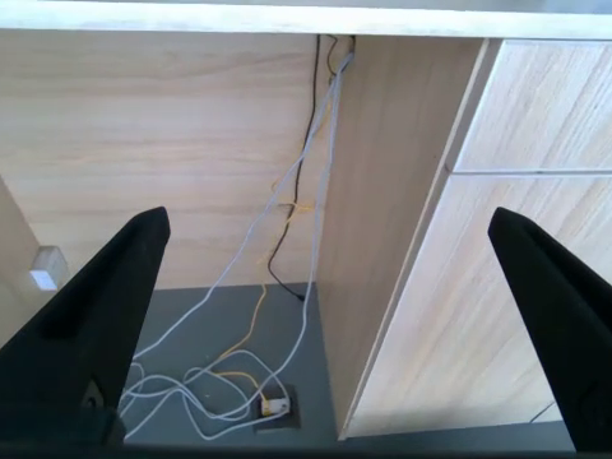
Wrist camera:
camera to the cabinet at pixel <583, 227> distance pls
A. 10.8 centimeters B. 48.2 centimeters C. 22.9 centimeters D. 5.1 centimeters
B
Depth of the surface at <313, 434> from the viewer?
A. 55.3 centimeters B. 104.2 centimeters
B
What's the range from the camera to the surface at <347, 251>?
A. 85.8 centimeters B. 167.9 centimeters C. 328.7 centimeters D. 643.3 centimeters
A
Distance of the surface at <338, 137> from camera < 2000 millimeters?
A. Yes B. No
A
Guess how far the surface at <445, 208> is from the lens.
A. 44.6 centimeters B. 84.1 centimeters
A
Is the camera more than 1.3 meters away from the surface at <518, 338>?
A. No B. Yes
A
